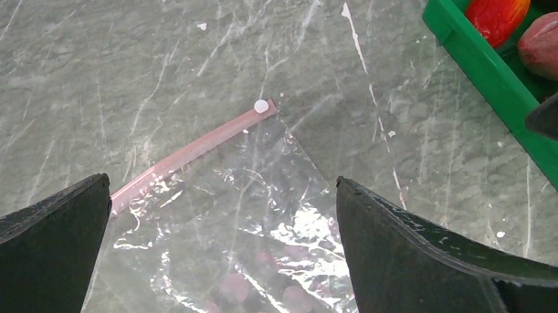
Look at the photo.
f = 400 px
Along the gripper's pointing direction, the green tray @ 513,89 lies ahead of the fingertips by 0.19 m.
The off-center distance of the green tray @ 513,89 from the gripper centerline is 0.26 m right.
